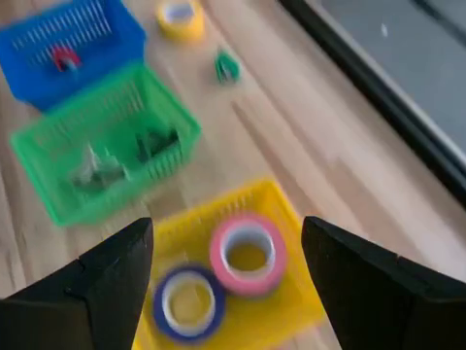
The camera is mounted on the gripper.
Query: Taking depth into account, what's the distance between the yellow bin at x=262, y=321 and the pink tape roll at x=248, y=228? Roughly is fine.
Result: Just about 8 cm.
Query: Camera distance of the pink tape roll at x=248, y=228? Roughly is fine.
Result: Depth: 26 cm.
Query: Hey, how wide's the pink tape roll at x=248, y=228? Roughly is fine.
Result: My estimate is 6 cm.
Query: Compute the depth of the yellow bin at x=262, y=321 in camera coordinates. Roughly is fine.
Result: Looks like 27 cm.
